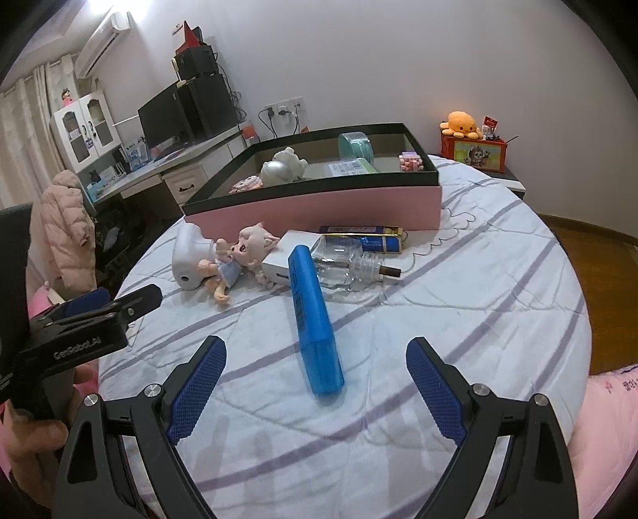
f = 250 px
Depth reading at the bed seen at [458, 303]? 15.5 cm or so.
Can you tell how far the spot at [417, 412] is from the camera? Roughly 11.2 cm.
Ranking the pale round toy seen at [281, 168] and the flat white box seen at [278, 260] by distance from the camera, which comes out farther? I think the pale round toy.
